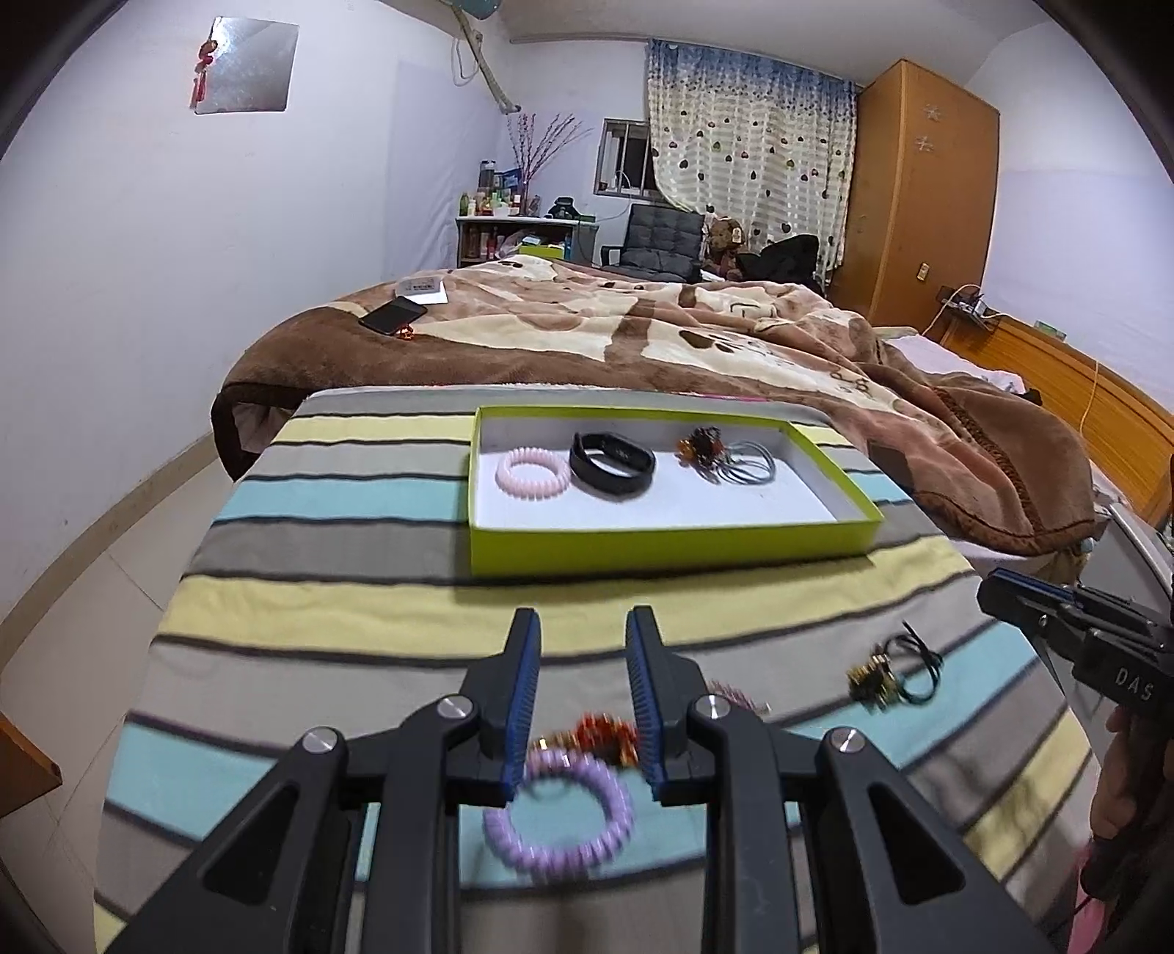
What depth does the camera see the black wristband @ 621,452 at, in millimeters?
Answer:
Its depth is about 339 millimeters.
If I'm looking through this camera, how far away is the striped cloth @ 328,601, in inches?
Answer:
About 8.1 inches from the camera.
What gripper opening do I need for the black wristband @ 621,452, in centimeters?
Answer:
Close to 6.1 centimeters.
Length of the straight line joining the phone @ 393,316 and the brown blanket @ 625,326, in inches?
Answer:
About 19.1 inches, straight-line.
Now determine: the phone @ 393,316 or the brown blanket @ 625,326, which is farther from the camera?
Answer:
Looks like the brown blanket.
